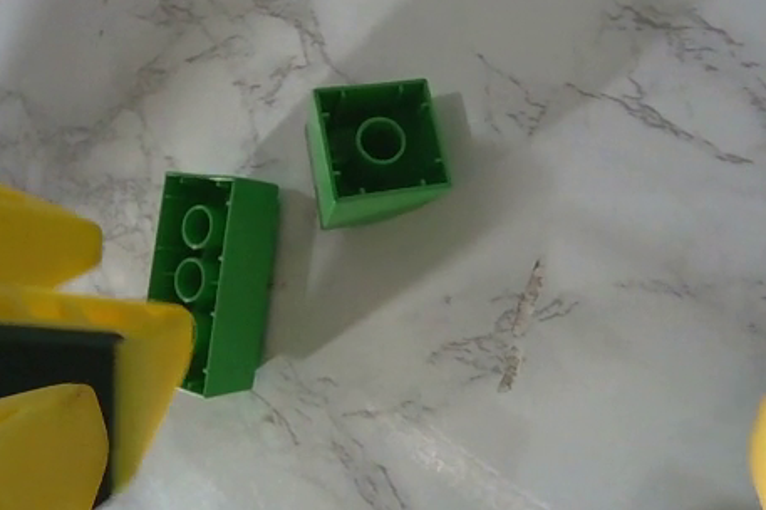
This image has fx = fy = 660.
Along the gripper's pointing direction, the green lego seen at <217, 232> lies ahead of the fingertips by four inches.
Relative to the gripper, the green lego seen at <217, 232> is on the left.
